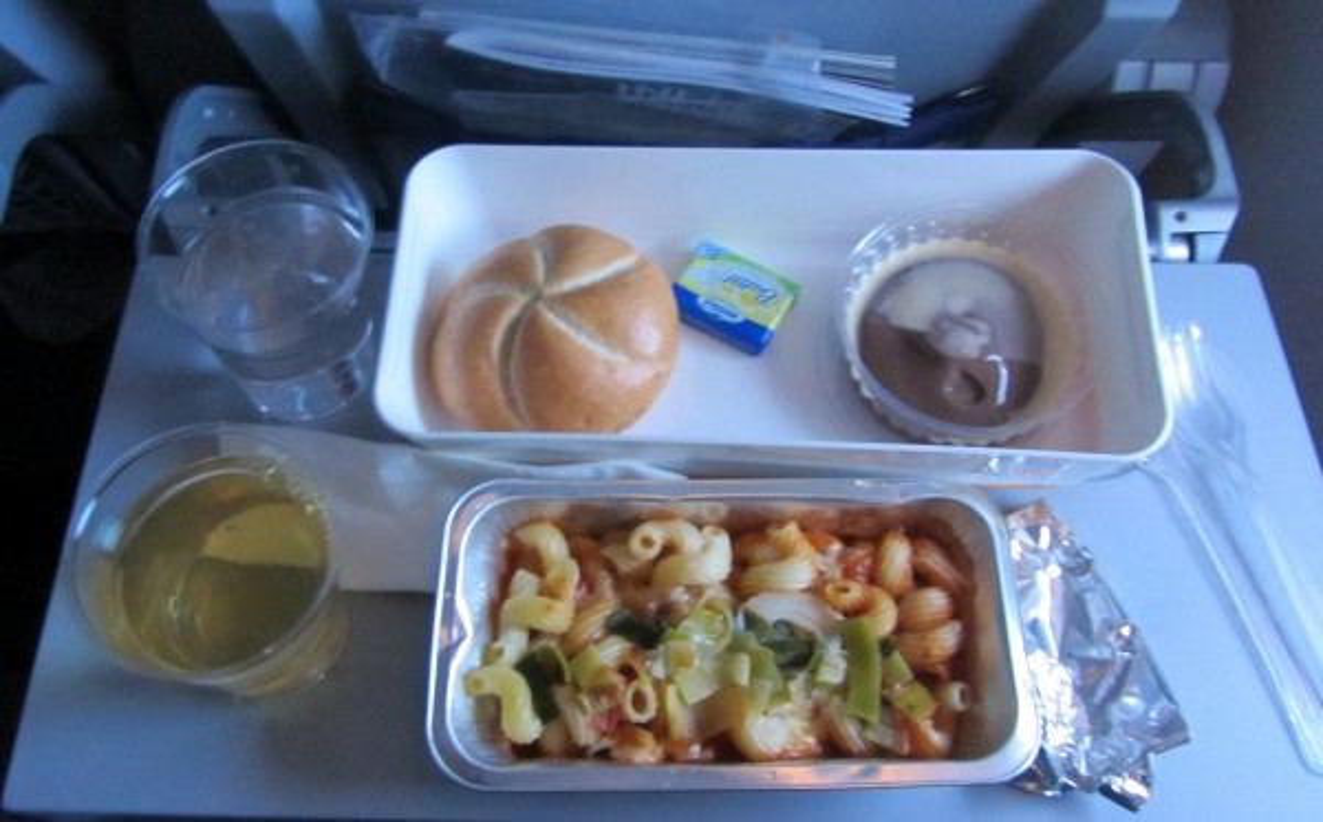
I'd like the distance from the camera to the crumpled foil located at (1085, 671).
A) 14.5 inches
B) 25.3 inches
A
How far off is the surface at (5, 580) from whoever took this picture?
A) 22.0 inches
B) 34.0 inches
C) 52.6 inches
A
The surface at (95, 106) nearer to the lens than the aluminum foil container located at (719, 503)?
A) No
B) Yes
A
Could you estimate how far the white plastic tray located at (805, 344) is from the camera?
A) 42.5 inches
B) 26.8 inches
C) 16.9 inches
C
Tell me the distance between the plastic fork located at (1242, 536) and the white plastic tray located at (805, 344).
A) 3.5 inches
B) 2.3 inches
C) 5.3 inches
C
How far from the camera would you say the plastic fork located at (1242, 536) is?
A) 72.3 inches
B) 33.5 inches
C) 15.6 inches
C
